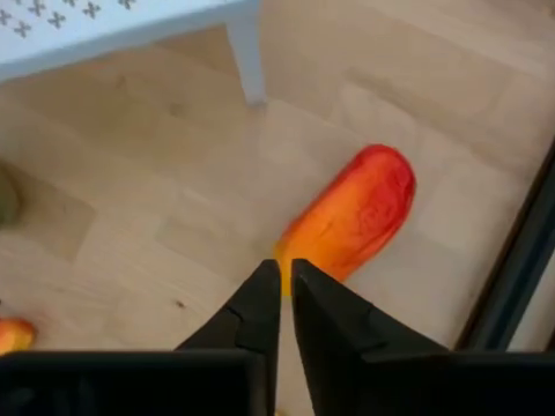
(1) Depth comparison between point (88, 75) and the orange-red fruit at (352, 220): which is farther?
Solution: point (88, 75)
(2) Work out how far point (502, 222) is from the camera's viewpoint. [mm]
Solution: 282
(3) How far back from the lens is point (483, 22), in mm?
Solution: 293
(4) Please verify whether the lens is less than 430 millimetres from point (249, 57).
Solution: yes
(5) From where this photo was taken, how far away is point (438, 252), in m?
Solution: 0.281
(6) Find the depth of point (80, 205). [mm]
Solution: 288
